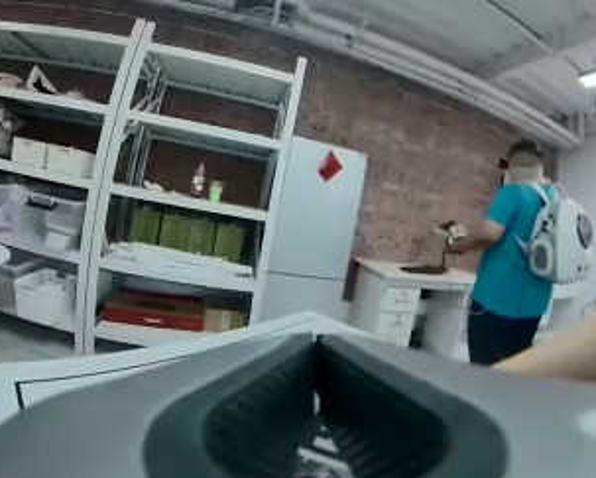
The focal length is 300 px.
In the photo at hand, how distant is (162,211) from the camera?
1833mm

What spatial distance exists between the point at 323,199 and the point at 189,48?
164.1cm

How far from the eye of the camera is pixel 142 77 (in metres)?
1.881

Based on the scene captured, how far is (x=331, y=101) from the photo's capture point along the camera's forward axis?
2338 millimetres

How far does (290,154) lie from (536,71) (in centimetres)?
281.9

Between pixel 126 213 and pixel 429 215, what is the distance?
2678 millimetres

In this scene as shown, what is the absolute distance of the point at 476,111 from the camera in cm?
275.1

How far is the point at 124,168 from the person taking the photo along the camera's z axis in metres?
1.981

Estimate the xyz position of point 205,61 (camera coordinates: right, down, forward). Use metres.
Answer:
(-0.552, -1.017, 1.496)

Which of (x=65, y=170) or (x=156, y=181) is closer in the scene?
(x=65, y=170)

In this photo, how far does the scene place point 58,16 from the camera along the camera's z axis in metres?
1.649

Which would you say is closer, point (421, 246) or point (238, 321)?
point (238, 321)

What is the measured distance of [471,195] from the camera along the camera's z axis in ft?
9.512

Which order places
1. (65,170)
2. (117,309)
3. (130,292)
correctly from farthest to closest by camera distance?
(130,292) > (117,309) > (65,170)

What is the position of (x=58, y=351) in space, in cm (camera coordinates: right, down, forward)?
(-144.3, 73.1, 152.3)

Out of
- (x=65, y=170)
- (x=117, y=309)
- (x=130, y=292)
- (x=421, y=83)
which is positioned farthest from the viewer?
(x=421, y=83)

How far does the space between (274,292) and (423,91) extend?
2.357 m

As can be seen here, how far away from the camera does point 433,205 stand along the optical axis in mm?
2784

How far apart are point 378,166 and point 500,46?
1672 mm

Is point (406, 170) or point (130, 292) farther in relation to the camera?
point (406, 170)

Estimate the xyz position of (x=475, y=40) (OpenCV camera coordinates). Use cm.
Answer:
(164.3, -177.5, 208.4)

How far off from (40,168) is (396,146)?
272.1cm

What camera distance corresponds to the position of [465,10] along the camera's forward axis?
174.9cm
